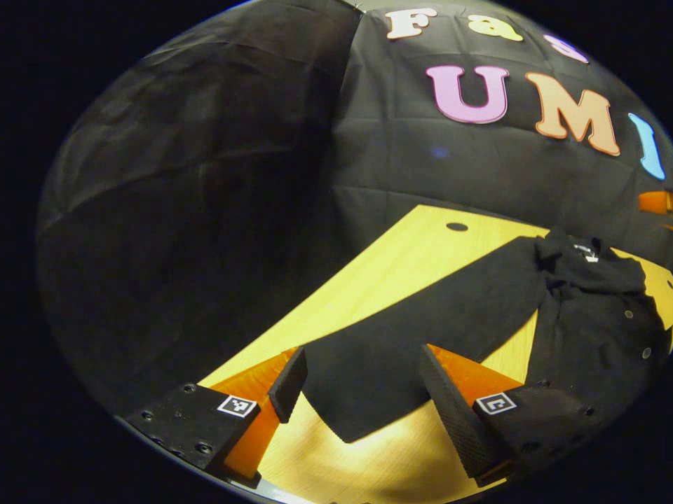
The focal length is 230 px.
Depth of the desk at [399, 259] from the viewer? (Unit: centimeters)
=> 34.9cm.
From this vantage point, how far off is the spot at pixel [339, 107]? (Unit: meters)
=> 0.738m.
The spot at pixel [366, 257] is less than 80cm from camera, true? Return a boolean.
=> True
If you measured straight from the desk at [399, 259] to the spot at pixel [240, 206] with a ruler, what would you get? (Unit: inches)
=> 15.1in.
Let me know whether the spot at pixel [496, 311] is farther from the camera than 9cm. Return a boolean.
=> True
